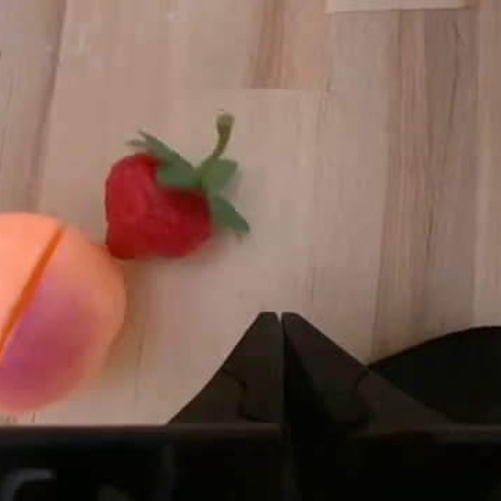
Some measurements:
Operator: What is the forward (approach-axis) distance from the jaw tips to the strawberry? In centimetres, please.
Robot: 2.2cm.
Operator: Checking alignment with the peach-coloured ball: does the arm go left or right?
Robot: Left.
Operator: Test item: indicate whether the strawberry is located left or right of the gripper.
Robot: Left.
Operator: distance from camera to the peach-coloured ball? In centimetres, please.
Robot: 10.1cm.
